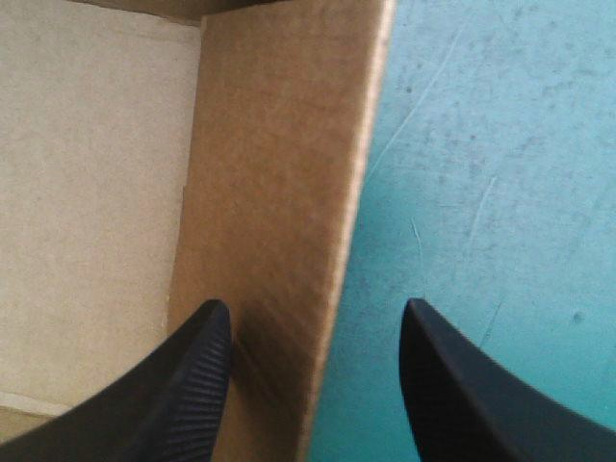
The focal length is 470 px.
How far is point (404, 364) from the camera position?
114 mm

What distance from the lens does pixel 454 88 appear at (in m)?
0.18

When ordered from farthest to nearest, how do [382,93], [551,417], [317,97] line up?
[382,93] → [317,97] → [551,417]

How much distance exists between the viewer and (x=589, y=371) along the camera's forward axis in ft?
0.66

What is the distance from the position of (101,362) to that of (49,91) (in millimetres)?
113

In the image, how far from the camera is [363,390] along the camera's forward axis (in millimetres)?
208

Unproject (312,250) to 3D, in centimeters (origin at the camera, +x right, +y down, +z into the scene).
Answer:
(0.1, 0.9, 9.8)

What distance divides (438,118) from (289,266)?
0.356 feet

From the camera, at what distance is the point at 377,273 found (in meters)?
0.20

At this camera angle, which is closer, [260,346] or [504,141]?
[260,346]

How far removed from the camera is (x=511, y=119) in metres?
0.19

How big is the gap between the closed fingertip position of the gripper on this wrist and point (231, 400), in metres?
0.03

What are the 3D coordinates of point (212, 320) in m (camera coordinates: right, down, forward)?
(-0.021, 0.025, 0.105)

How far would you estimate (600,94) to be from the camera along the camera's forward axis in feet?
0.60

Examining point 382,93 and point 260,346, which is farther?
point 382,93

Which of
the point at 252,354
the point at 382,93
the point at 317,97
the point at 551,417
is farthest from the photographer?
the point at 382,93

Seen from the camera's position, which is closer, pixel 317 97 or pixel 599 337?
pixel 317 97

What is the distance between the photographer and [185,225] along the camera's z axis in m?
0.19

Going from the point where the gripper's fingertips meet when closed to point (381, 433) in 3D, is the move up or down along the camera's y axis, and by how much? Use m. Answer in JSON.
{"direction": "down", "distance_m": 0.067}

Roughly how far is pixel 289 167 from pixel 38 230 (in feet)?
0.45

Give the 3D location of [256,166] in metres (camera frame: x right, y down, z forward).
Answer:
(-0.013, -0.011, 0.126)

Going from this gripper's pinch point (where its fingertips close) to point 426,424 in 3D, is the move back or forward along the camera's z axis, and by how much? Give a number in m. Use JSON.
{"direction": "back", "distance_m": 0.023}

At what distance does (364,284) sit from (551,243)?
3.04 inches

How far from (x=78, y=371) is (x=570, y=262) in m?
0.21

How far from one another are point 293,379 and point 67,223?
0.14 metres

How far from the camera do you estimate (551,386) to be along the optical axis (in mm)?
204

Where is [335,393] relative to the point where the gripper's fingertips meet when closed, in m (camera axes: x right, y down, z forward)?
(0.011, 0.049, 0.086)
